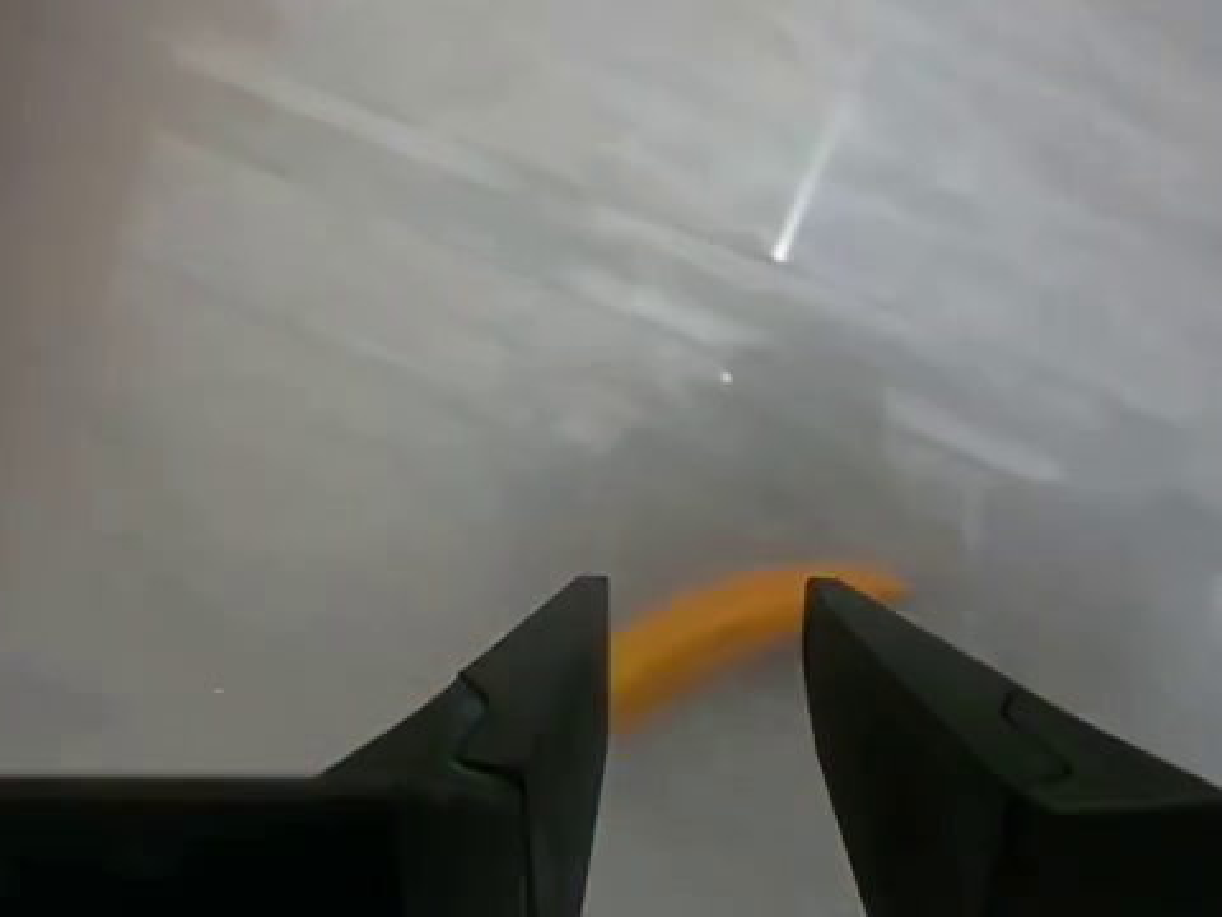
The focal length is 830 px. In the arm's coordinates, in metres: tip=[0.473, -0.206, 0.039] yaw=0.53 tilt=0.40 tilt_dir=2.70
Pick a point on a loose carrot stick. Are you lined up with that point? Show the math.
Loose carrot stick: pixel (706, 632)
Spot straight below the gripper: (741, 563)
Offset right in the image ≈ -0.005 m
Offset up in the image ≈ -0.011 m
Image right, in the arm's axes = (cos(yaw), sin(yaw)) = (cos(0.53), sin(0.53)) = (0.863, 0.506)
Image up, in the arm's axes = (-sin(yaw), cos(yaw)) = (-0.506, 0.863)
Move = offset right × image right + offset up × image up = -0.005 × (0.863, 0.506) + (-0.011) × (-0.506, 0.863) = (0.001, -0.012) m
Goal = tip + move = (0.473, -0.206) + (0.001, -0.012) = (0.474, -0.218) m
Length of the move = √(0.001² + (-0.012)²) = 0.012 m
Lined up (within 0.02 m)? 0.012 < 0.02, so yes
